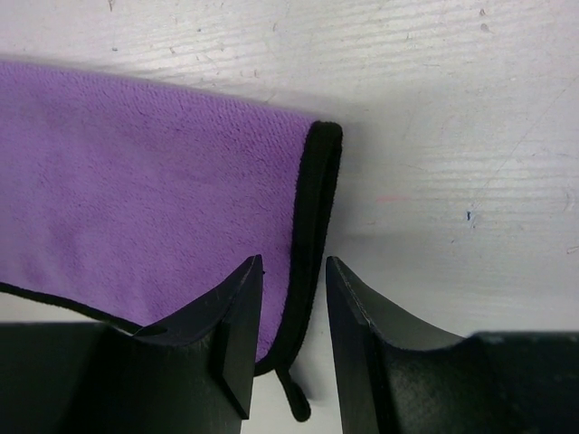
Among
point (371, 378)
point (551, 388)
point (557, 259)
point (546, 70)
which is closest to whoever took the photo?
point (551, 388)

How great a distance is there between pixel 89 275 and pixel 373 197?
0.553 ft

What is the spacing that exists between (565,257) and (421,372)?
138 mm

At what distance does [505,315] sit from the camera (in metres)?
0.161

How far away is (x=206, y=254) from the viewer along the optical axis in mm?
180

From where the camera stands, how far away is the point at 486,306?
16.2 cm

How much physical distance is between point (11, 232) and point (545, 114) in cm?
28.3

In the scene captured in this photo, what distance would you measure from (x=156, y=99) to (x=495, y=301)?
17.7cm

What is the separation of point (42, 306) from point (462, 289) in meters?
0.268

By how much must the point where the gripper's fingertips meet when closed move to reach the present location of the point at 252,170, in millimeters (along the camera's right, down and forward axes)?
(-17, -40, 3)

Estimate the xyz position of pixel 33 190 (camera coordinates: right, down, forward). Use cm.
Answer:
(-14.8, -1.8, 19.8)

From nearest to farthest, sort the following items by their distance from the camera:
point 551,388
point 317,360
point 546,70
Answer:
point 551,388
point 546,70
point 317,360

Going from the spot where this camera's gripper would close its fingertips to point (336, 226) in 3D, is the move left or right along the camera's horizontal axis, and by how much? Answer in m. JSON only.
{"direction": "right", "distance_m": 0.020}

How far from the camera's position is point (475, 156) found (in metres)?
0.142

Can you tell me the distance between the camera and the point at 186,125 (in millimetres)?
155

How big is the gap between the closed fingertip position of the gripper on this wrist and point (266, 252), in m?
0.023

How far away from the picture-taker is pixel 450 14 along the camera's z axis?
0.128m

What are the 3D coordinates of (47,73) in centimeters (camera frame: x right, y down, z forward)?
(-11.8, -7.0, 16.6)

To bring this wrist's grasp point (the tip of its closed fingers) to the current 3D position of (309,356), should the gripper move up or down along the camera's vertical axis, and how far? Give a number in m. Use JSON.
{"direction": "down", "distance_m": 0.057}

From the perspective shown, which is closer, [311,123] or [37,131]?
[311,123]

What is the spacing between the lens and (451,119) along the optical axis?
139 mm

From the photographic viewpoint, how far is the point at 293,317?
0.176 metres

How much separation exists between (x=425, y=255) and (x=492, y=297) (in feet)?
0.117

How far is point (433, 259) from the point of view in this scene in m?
0.161

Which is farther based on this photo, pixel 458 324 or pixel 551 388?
pixel 458 324

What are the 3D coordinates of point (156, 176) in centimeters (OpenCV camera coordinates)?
(-6.8, -2.2, 17.3)
